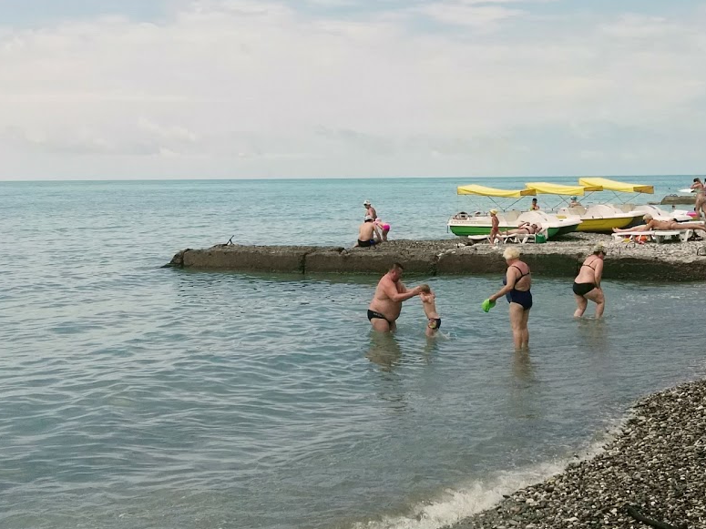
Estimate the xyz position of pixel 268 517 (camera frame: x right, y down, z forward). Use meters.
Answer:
(-0.77, 2.40, 8.64)

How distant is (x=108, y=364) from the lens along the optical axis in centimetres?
1760

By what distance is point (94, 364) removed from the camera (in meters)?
17.7

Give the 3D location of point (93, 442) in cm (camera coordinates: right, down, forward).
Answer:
(-333, 230, 1209)

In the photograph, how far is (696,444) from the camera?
8.92m

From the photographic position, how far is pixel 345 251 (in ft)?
105

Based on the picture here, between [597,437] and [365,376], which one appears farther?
[365,376]

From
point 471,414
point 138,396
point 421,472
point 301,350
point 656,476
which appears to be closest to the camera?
point 656,476

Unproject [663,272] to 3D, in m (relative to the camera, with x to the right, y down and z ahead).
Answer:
(9.54, 0.27, 26.03)

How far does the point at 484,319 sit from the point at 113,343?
828 cm

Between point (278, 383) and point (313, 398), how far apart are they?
147 cm

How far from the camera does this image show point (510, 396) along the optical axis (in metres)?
12.6

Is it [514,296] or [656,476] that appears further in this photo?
[514,296]

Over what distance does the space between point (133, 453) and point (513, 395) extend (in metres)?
5.19

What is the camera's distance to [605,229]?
36.8 meters

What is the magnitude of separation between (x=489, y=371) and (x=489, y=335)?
12.3 ft

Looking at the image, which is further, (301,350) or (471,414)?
(301,350)

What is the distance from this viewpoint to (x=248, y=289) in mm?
29466

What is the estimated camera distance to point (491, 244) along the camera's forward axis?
3409 cm

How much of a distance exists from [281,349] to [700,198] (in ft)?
129

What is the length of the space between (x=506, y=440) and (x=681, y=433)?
2078 millimetres

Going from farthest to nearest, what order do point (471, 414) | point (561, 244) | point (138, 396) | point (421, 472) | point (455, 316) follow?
point (561, 244) > point (455, 316) > point (138, 396) > point (471, 414) > point (421, 472)

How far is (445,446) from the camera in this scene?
10.4m
